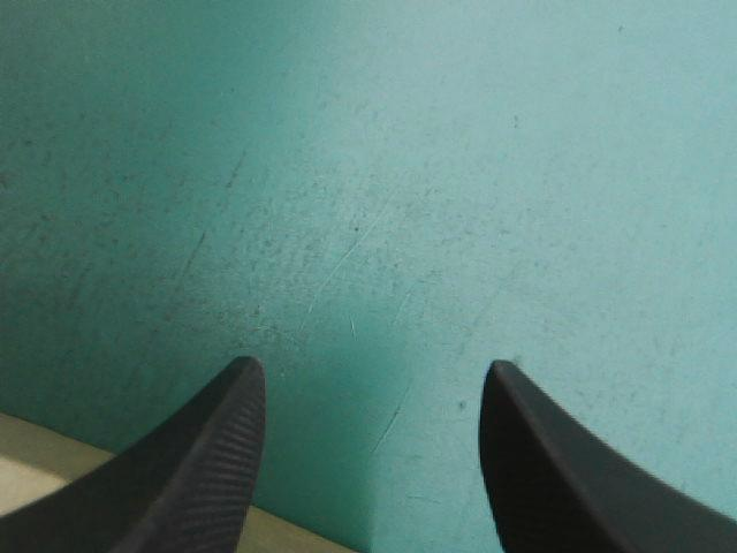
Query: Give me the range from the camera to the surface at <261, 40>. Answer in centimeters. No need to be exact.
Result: 34
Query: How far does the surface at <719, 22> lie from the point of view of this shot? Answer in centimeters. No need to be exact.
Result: 35
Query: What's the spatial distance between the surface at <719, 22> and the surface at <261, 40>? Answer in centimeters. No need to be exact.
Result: 28
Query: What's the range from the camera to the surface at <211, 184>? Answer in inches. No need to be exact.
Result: 13
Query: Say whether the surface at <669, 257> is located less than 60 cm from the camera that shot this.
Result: yes
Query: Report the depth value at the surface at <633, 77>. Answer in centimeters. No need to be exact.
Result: 34
